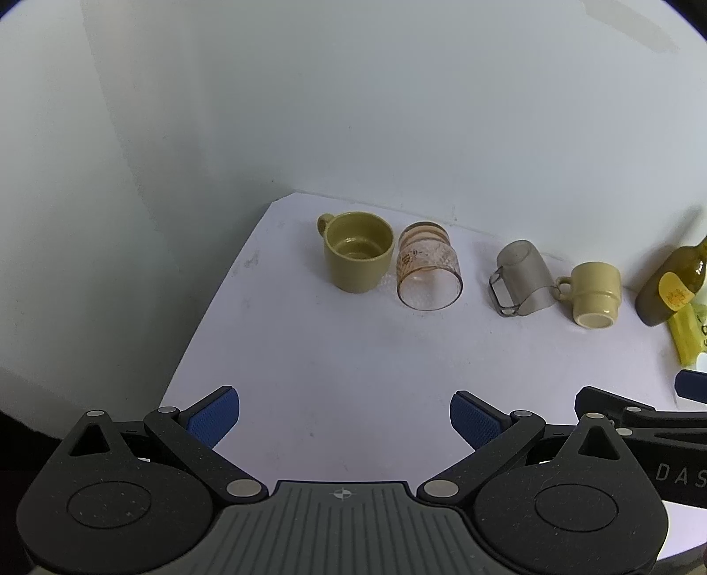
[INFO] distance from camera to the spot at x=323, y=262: 476 mm.
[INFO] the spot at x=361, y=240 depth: 454 mm.
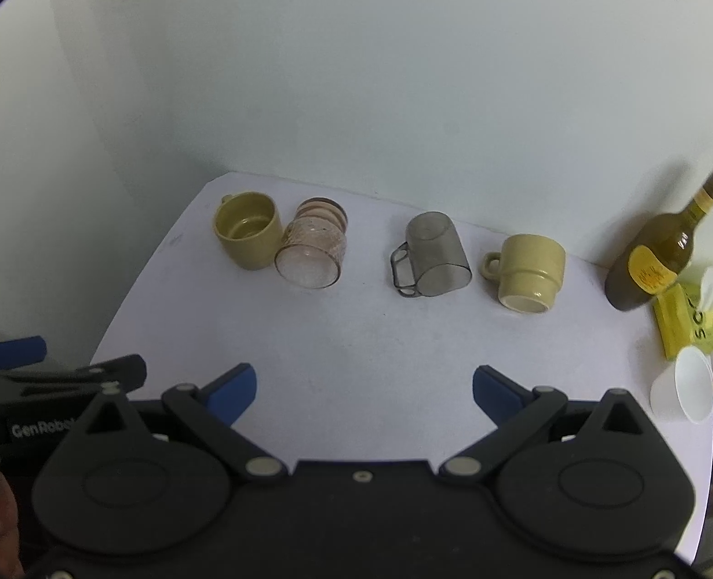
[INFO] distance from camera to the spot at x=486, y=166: 394 mm.
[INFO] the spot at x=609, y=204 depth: 335 mm.
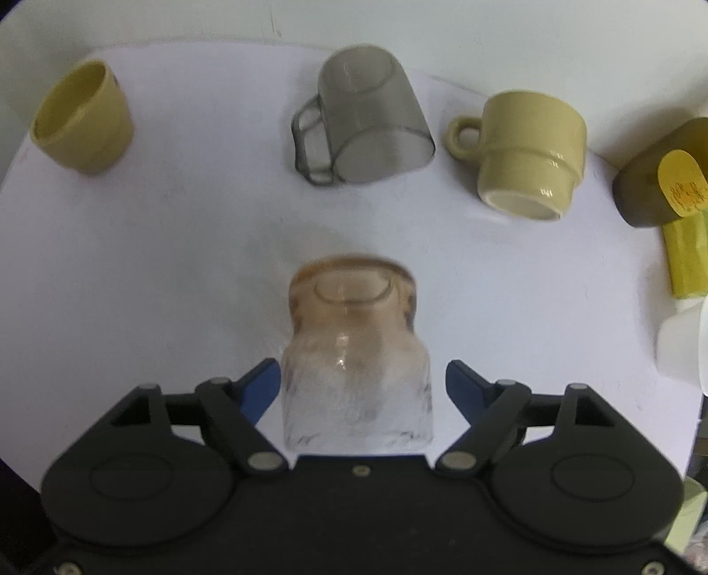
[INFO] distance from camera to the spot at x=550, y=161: 176 mm.
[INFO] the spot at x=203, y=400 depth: 82 mm.
